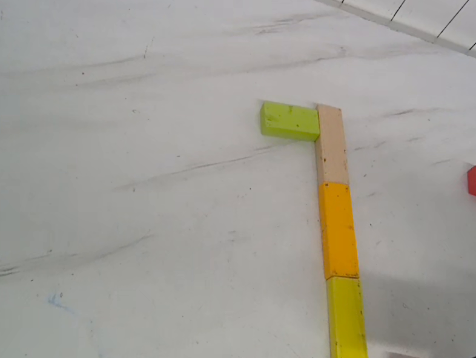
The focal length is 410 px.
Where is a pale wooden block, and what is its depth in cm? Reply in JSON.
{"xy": [332, 145], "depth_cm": 41.8}
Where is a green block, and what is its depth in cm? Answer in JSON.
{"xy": [288, 121], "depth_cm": 41.5}
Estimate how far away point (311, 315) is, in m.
0.361
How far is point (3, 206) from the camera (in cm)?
32.2
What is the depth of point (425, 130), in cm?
48.8
